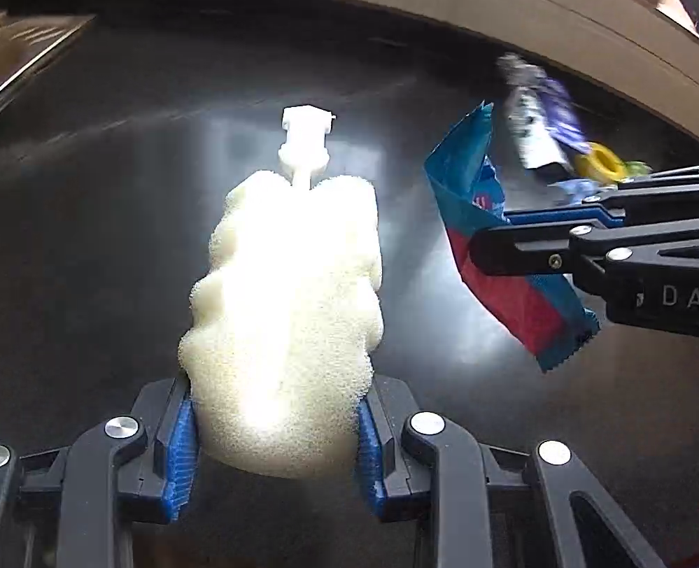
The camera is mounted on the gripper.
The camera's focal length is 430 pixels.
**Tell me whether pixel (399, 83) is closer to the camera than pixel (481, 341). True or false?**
False

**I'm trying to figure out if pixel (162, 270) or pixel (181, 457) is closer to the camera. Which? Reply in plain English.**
pixel (181, 457)

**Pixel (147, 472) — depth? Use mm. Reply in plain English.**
It's roughly 69 mm from the lens.

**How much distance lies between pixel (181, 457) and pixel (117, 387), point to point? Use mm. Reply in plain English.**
The distance is about 140 mm.

